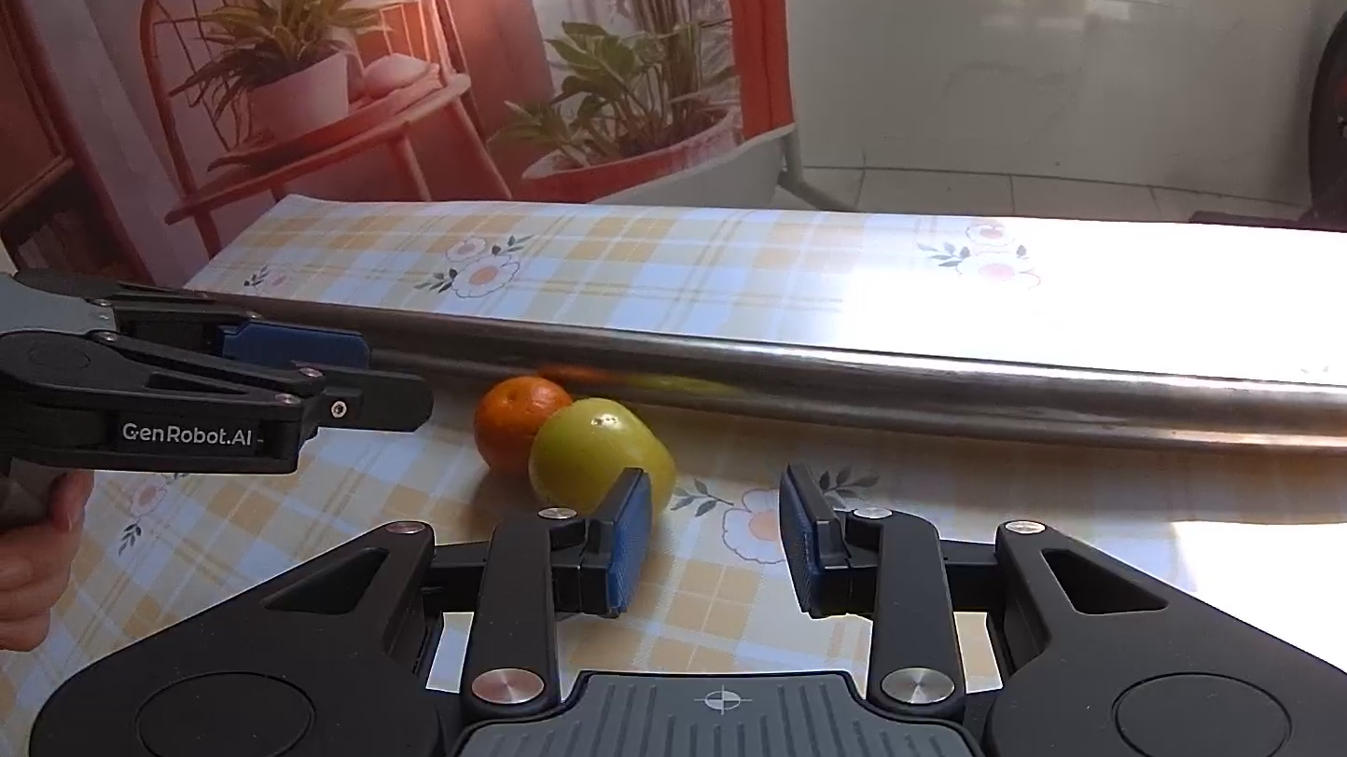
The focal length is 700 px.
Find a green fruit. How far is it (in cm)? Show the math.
Position in the image: (588, 443)
Opposite edges: (530, 455), (672, 457)
Size in pixels = √((672 − 530)² + (457 − 455)²) = 142 px
True size ≈ 4.6 cm
Distance = focal length × true size / size in pixels = 700 × 4.6 / 142 = 22.7 cm
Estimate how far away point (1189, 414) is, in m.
0.199
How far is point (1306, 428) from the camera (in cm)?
18.2
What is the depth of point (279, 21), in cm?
69.0
